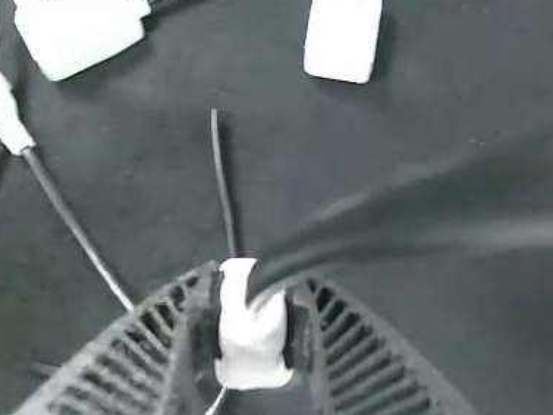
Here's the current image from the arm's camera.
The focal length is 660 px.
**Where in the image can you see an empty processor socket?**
I can't spot any empty processor socket.

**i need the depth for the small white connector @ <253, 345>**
0.121 meters.

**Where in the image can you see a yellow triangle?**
I can't find the yellow triangle in this picture.

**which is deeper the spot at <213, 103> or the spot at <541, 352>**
The spot at <213, 103>.

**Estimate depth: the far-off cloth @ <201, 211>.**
I can't find the far-off cloth in this picture.

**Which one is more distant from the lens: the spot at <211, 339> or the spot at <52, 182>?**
The spot at <52, 182>.

